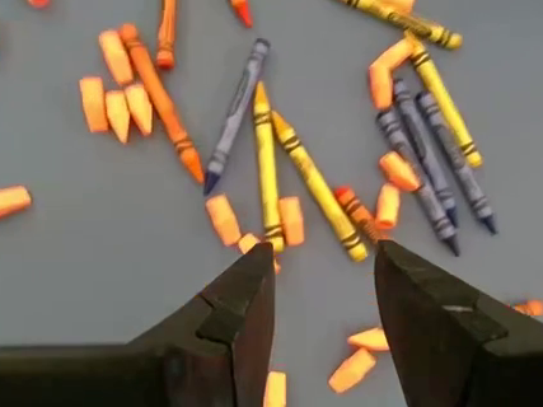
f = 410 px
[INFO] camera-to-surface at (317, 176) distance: 22.1cm
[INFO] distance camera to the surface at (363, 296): 22.1cm
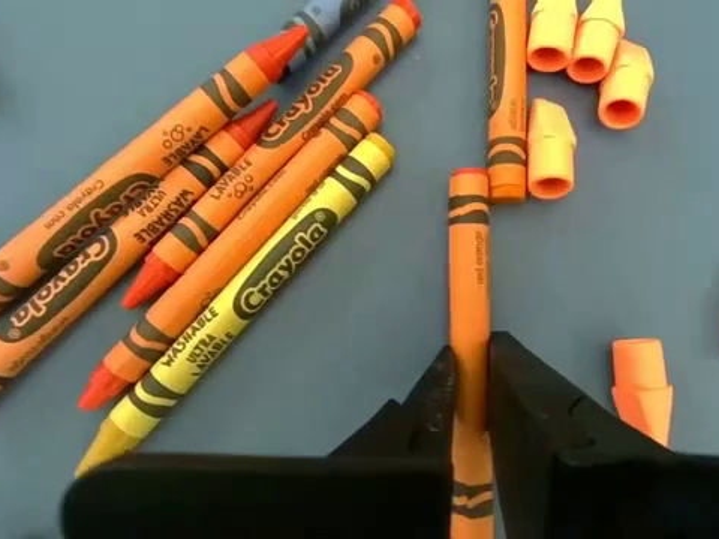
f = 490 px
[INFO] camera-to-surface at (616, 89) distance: 10.5cm
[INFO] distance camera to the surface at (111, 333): 10.9cm
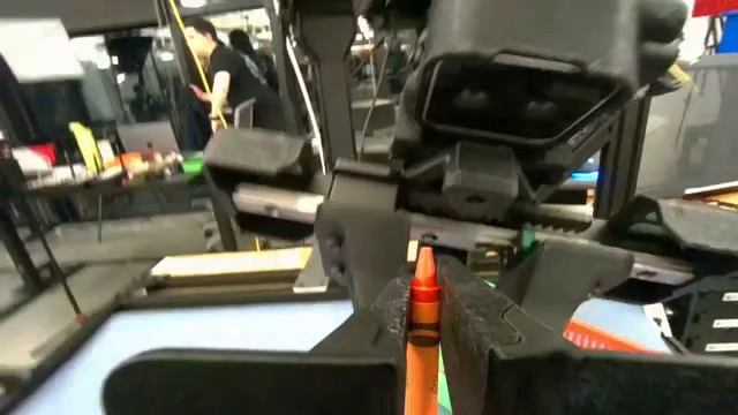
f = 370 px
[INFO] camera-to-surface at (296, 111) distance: 93.0cm
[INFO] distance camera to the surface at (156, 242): 298.8cm
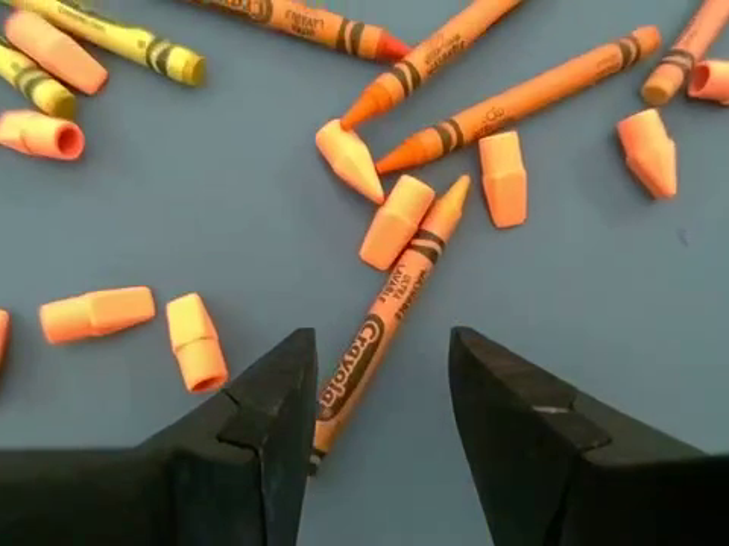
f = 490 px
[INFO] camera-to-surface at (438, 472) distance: 12.5cm
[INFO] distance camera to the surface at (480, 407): 8.8cm
